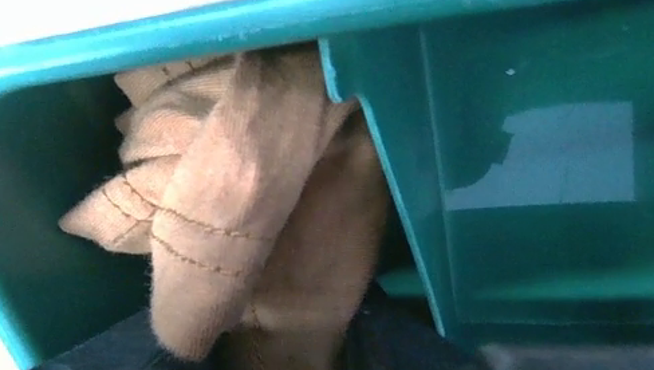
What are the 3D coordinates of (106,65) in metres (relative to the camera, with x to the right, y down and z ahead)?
(-0.026, -0.014, 0.066)

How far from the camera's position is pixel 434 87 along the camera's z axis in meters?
0.141

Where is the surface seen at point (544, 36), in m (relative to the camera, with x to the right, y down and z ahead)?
(0.049, -0.033, 0.131)

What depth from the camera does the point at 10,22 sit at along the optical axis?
0.532ft

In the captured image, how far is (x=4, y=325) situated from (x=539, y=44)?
0.404 ft

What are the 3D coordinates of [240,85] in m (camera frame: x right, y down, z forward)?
(-0.012, -0.014, 0.082)

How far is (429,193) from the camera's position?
0.436ft

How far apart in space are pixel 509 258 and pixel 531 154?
0.033 meters

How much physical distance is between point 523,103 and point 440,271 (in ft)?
0.150

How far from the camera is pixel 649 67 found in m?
0.129

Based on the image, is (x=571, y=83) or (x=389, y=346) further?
(x=571, y=83)

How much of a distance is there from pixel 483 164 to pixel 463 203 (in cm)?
1.3

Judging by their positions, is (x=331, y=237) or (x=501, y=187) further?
(x=501, y=187)

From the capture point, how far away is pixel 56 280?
0.346ft

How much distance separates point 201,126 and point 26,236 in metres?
0.040

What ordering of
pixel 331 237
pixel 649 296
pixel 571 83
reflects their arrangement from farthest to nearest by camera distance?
pixel 649 296 > pixel 571 83 > pixel 331 237

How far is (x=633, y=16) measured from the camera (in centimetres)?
12.5

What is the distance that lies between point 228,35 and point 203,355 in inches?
2.35

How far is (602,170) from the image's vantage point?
0.143m

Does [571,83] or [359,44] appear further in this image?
[571,83]

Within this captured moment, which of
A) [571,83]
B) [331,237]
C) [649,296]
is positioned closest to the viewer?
[331,237]

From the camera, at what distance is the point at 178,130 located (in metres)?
0.091

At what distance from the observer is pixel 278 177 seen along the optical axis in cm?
8.6
